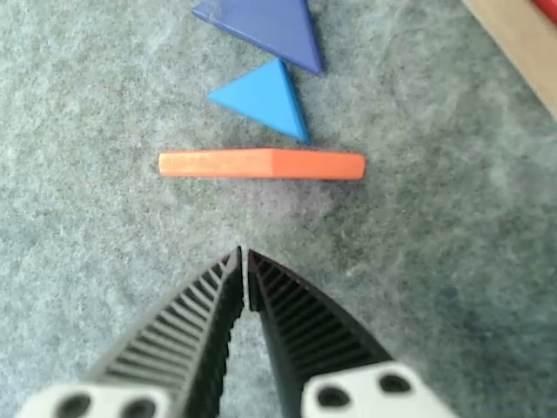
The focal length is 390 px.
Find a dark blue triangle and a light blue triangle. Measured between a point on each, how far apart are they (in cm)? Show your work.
Dark blue triangle: at (261, 22), depth ≈ 16.7 cm
Light blue triangle: at (265, 96), depth ≈ 16.5 cm
Difference in the image plane ≈ 3.2 cm
Depth difference = 16.7 − 16.5 = 0.2 cm
Straight-line distance = √(difference in the image plane² + depth difference²) = √(3.2² + 0.2²) = 3.2 cm
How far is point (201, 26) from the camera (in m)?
0.188
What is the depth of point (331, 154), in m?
0.146
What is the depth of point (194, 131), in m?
0.188
